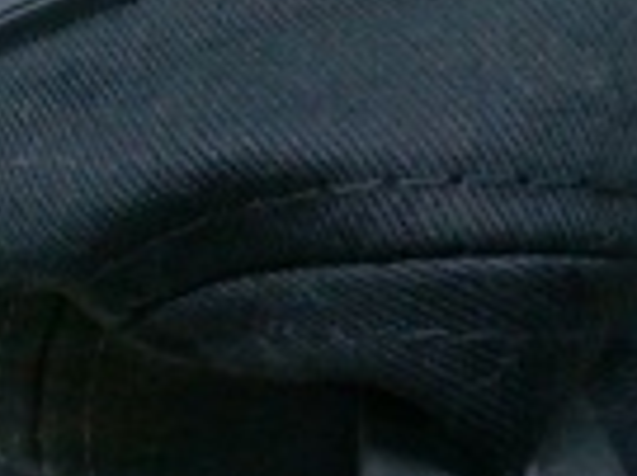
Give me the range from the camera to the surface at 139,238.
[1] 9.5 in [2] 3.2 in [3] 1.8 in [4] 5.5 in
Answer: [2]
Please report the distance between the lens and the surface at 469,172.
[1] 3.1 in [2] 5.6 in
Answer: [1]
Is the surface at 162,205 in excess of 8 in from the lens?
[1] Yes [2] No
Answer: [2]
Taking depth into account, what's the distance between the surface at 139,238 and the surface at 393,247?
Answer: 0.8 in
Is the separation between the surface at 530,299 and the camera under 7 in?
[1] No [2] Yes
Answer: [2]
What's the depth to the surface at 427,266?
[1] 4.5 in [2] 3.0 in
Answer: [2]
What depth does the camera see the surface at 393,247 at?
[1] 1.5 in [2] 3.1 in [3] 0.7 in
Answer: [2]
I need the actual distance from the surface at 427,266 to the surface at 469,172, not the on-screen one.
Answer: 0.3 in
